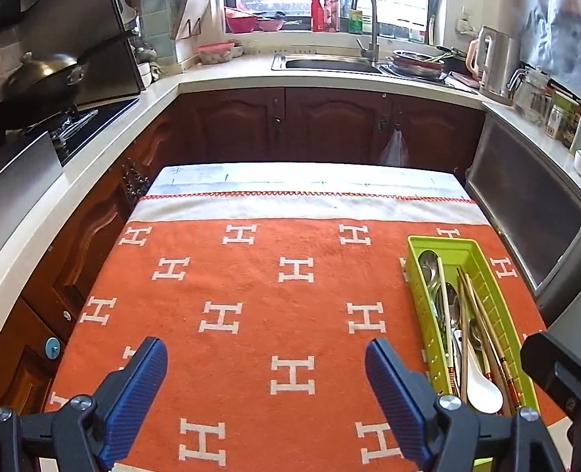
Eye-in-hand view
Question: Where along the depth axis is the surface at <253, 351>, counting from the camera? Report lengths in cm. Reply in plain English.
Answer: Depth: 31.6cm.

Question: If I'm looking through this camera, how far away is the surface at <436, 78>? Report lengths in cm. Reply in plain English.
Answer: It's 101.7cm away.

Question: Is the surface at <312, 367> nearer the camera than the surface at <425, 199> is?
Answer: Yes.

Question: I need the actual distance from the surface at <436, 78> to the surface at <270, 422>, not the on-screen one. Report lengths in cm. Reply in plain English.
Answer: Roughly 127.9cm.

